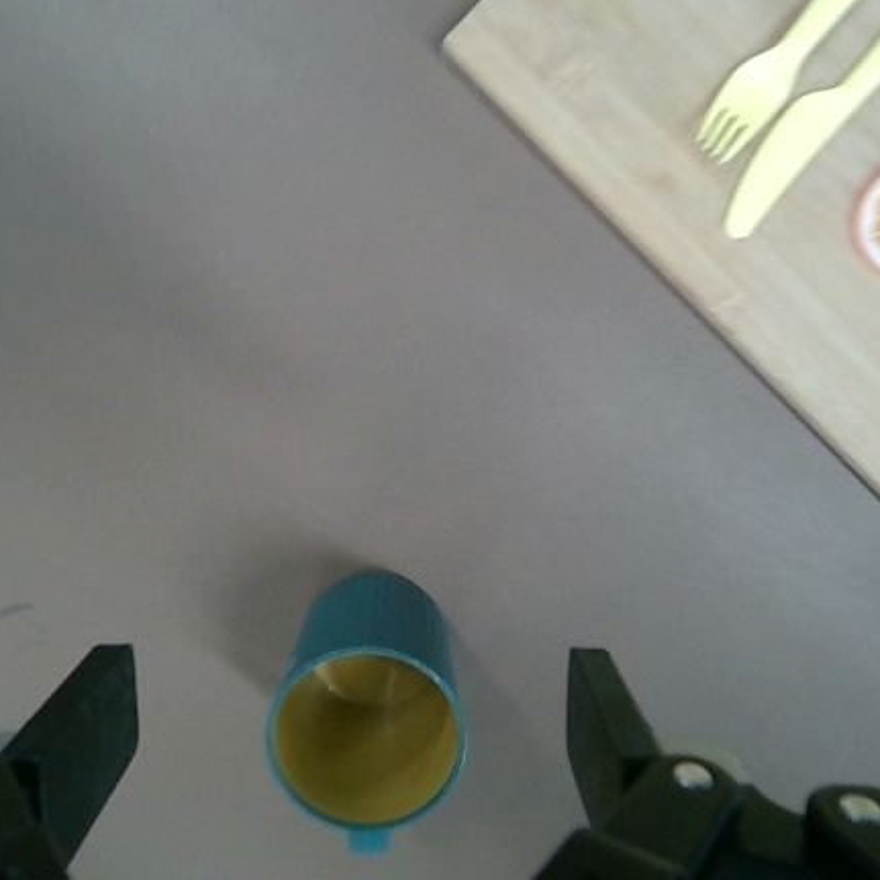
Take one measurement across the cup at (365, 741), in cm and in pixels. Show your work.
Physical size ≈ 11.4 cm
Endpoints: (335, 825), (422, 591)
Size in the image = √((422 − 335)² + (825 − 591)²) = 250 px
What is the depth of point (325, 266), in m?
0.394
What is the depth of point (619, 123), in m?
0.370
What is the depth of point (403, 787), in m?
0.340
